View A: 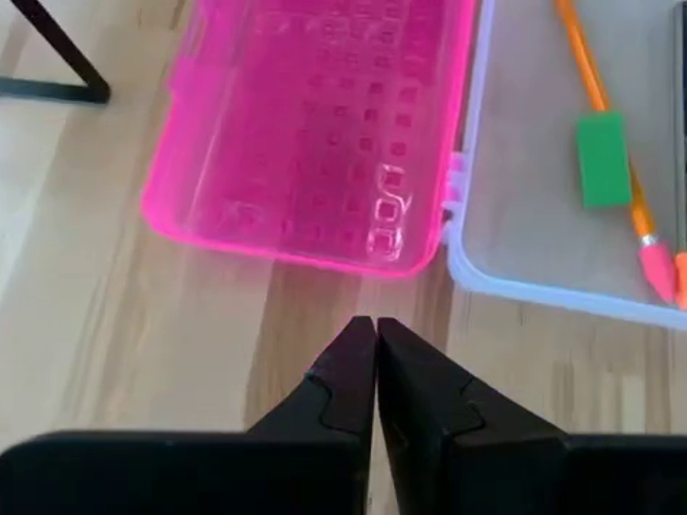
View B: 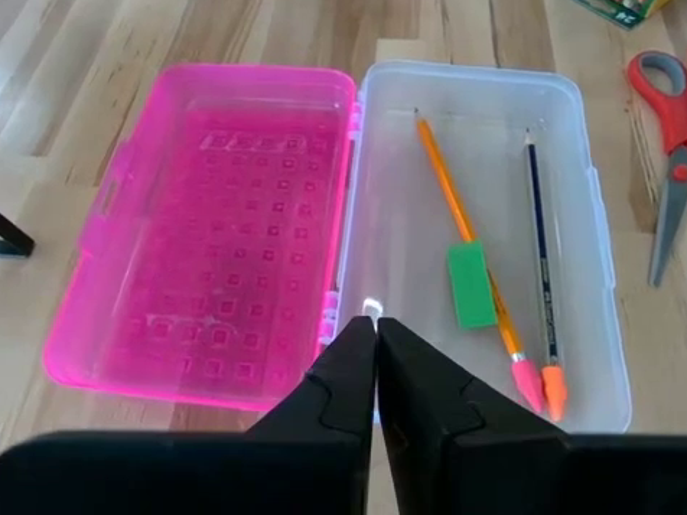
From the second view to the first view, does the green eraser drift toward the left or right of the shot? right
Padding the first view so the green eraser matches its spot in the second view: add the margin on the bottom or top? top
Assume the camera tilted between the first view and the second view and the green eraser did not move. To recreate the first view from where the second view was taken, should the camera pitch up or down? down
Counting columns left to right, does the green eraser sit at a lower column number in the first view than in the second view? no
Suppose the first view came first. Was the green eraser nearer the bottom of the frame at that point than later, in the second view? no
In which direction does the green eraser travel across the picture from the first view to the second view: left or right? left
